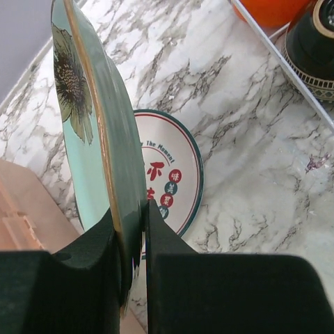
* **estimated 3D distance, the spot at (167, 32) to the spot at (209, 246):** 0.314 meters
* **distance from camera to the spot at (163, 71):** 0.401 meters
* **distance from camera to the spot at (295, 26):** 0.263 meters
